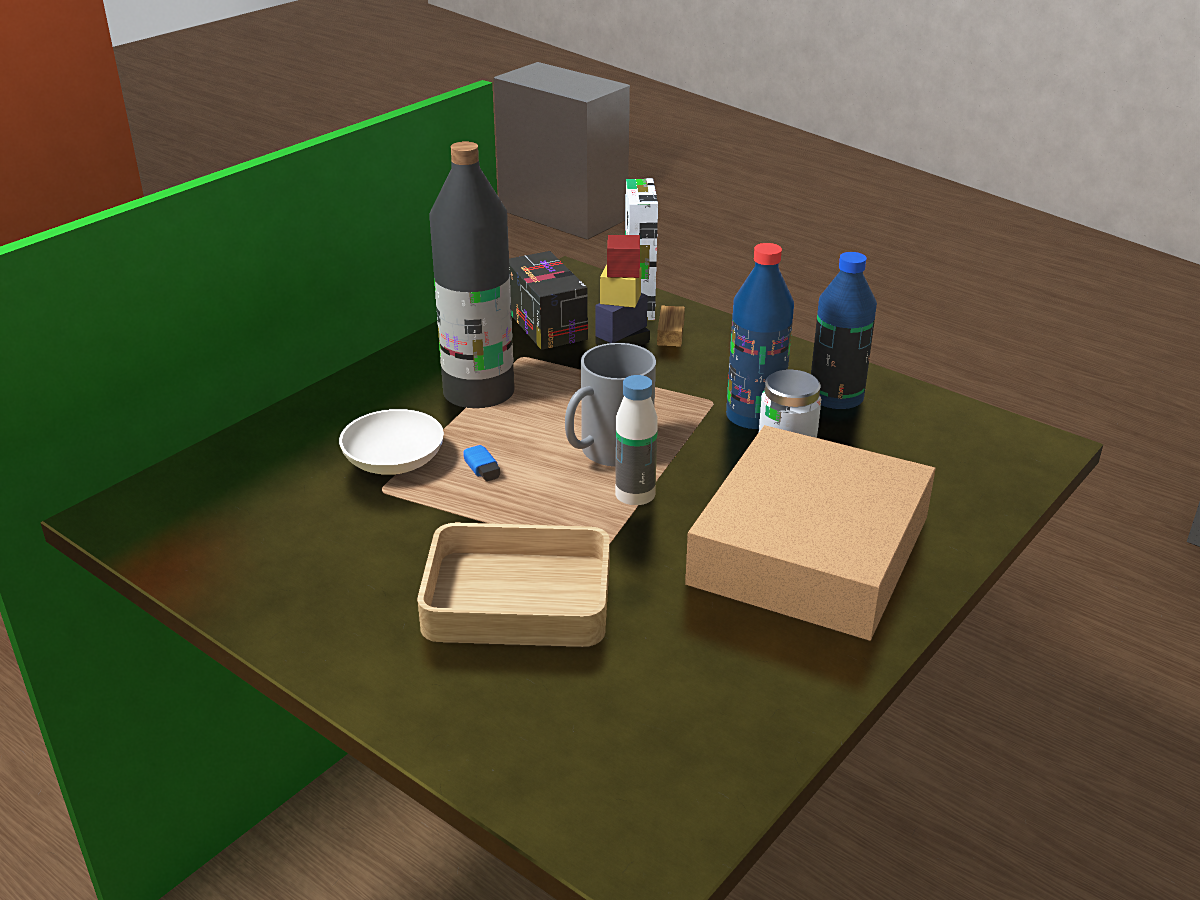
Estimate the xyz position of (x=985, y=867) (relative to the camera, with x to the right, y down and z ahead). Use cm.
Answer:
(59.5, 64.4, 195.3)

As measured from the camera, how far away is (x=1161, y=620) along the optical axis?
2433mm

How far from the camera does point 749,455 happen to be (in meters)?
1.326

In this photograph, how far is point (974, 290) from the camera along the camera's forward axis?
11.879 ft

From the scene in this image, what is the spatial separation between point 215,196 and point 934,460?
0.911m

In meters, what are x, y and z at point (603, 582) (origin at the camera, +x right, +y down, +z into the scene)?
(0.003, 0.125, 1.196)

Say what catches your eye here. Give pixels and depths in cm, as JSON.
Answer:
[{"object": "block", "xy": [620, 320], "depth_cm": 162.2}, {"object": "mug", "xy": [605, 396], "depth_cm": 137.6}]

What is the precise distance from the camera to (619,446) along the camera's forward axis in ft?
4.368

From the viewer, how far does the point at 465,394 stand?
1.518 meters

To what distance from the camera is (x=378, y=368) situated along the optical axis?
1.609m

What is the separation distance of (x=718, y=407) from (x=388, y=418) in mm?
394

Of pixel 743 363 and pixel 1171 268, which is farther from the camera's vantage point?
pixel 1171 268

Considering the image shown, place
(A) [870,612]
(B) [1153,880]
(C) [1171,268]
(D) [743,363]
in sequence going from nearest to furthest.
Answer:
(A) [870,612]
(D) [743,363]
(B) [1153,880]
(C) [1171,268]

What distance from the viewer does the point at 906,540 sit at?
1239 millimetres

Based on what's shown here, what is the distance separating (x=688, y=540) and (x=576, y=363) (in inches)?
18.17

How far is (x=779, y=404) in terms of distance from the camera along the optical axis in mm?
1377

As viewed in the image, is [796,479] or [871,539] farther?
[796,479]

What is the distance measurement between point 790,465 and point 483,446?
35.1 centimetres
